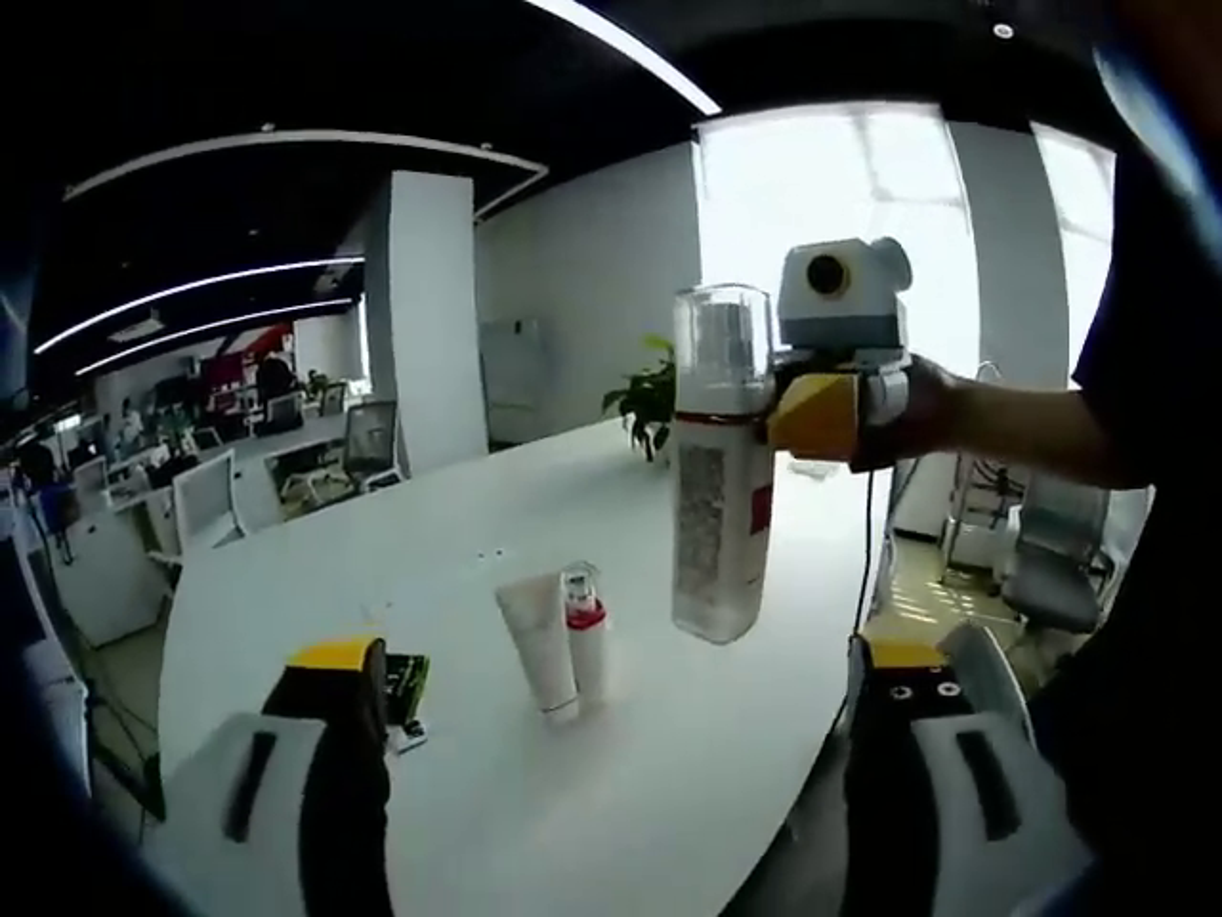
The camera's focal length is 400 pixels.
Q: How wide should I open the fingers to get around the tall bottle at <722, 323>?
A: I'd say 31 mm.
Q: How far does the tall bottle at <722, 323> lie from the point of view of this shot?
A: The tall bottle at <722, 323> sits about 113 mm away.
